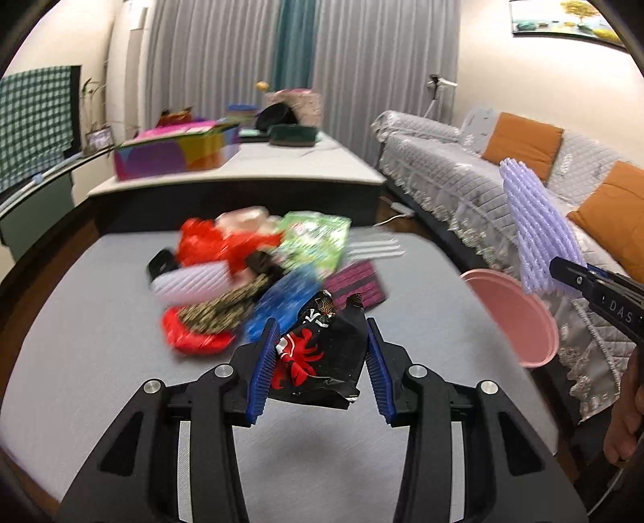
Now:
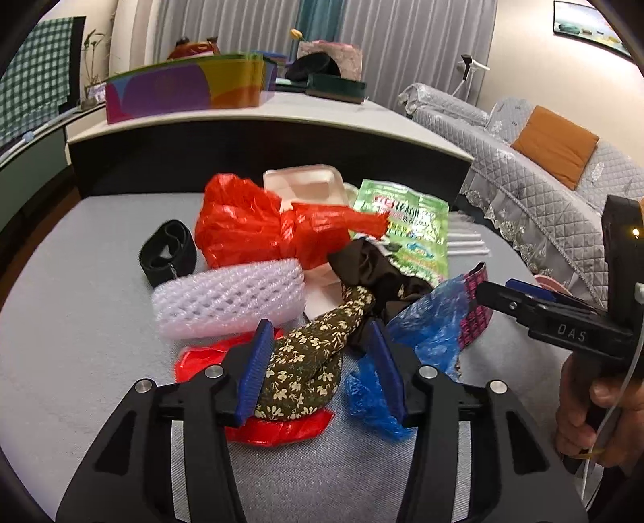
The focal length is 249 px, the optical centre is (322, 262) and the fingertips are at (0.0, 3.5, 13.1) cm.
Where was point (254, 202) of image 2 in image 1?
[207, 234]
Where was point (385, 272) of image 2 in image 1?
[271, 266]
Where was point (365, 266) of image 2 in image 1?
[262, 264]
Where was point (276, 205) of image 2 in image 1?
[220, 235]
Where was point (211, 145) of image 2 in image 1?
[189, 198]
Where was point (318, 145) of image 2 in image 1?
[268, 188]
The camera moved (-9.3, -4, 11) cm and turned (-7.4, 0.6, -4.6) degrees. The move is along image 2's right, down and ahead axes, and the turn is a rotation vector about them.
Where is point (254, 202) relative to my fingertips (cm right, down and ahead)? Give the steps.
Same point in image 1: (207, 234)
Lens distortion: too large to triangulate
Depth by eye ≈ 15.7 cm
Right of the camera ≈ -4.5 cm
Down from the camera ≈ -4.0 cm
Offset = (right, down, depth) − fingertips = (-4.5, -4.0, 15.7) − (0.0, 3.5, 13.1) = (-4.5, -7.5, 2.6) cm
Between the fingers? no
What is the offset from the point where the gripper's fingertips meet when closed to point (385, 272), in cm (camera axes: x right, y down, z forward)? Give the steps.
Same point in image 1: (271, 266)
Lens distortion: small
With the camera's turn undone = (271, 266) rotated by (7.4, -0.6, 4.6) degrees = (269, 229)
Parallax in x = 269 − 385 = -116 px
Pixels from centre = 269 − 322 = -53 px
Depth = (focal length × move right − pixels from centre × move ahead) / parallax = (249 × (-9.3) − (-53) × 11) / (-116) = (-2315.7 − (-583)) / (-116) = -1732.7 / (-116) = 14.9 cm
Right of the camera = (x − centre x) × depth / focal length = (385 − 322) × 14.9 / 249 = 3.8 cm
Down from the camera = (y − centre y) × depth / focal length = (272 − 262) × 14.9 / 249 = 0.6 cm
Offset = (right, down, depth) − fingertips = (3.8, 0.6, 14.9) − (0.0, 3.5, 13.1) = (3.8, -2.9, 1.8) cm
Between the fingers? no
